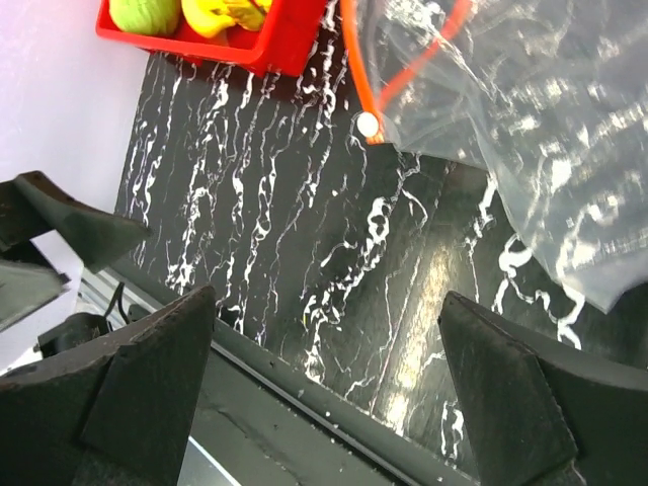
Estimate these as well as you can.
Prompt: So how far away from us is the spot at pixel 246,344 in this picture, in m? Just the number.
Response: 0.485

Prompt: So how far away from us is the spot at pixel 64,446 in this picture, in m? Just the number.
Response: 0.067

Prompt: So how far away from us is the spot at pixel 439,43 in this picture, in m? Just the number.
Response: 0.364

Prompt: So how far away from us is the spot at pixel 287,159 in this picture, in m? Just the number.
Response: 0.468

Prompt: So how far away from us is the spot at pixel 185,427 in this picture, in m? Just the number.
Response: 0.121

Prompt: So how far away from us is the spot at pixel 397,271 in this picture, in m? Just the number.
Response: 0.372

